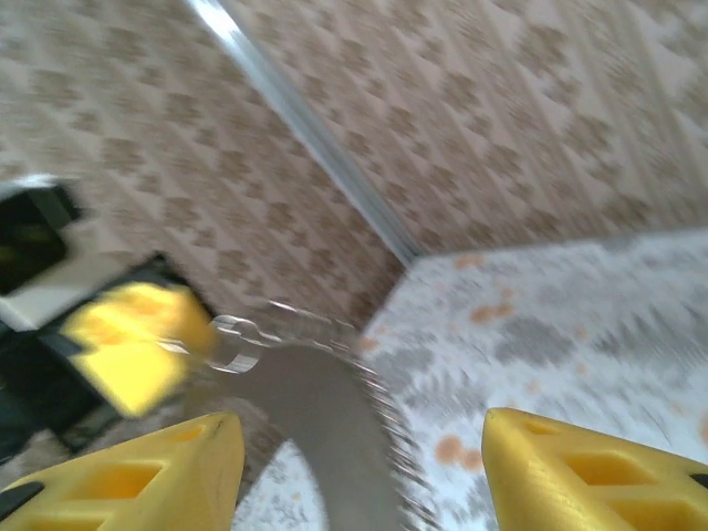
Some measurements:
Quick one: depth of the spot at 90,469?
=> 2.7 inches.
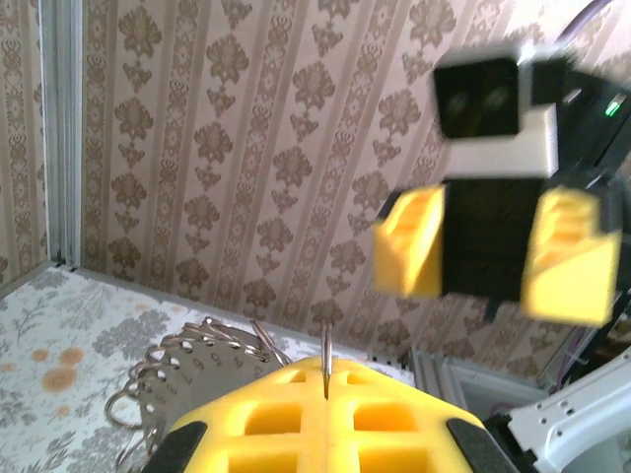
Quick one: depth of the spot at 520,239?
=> 7.8 inches.
